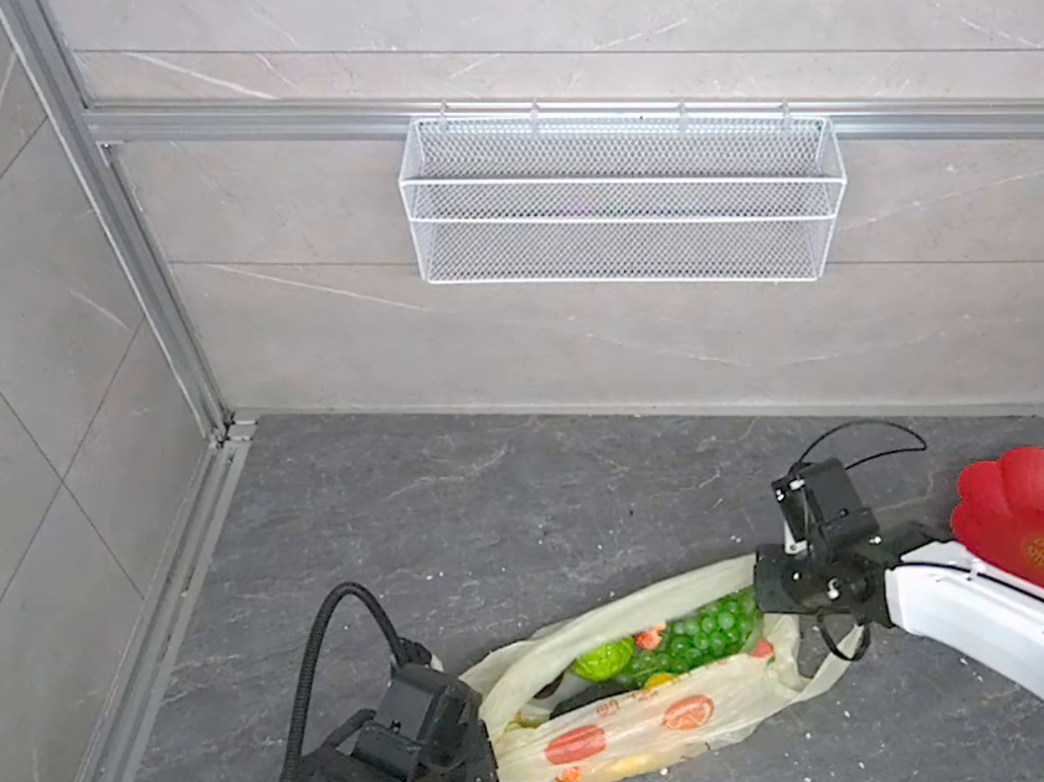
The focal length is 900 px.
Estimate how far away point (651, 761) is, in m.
0.888
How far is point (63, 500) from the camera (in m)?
0.936
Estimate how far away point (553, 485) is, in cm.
115.2
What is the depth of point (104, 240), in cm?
101.2
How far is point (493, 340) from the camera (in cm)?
117.3
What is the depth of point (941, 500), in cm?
114.8
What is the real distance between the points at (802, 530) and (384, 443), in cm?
65.0
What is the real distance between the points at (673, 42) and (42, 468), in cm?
75.8
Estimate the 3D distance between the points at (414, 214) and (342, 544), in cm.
41.6
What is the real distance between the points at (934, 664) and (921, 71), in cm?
62.2
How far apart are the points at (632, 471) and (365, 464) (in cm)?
34.7
